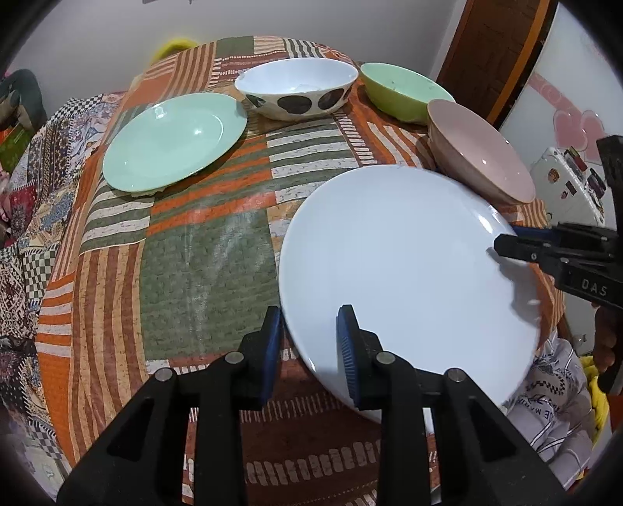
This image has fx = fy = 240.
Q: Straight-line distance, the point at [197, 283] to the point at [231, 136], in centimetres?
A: approximately 15.9cm
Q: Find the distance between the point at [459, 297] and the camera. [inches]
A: approximately 5.5in
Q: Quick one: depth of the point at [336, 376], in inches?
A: approximately 4.0in
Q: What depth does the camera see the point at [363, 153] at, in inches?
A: approximately 8.4in
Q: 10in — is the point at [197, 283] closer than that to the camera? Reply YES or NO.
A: YES
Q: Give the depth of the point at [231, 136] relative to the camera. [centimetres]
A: approximately 22.2cm
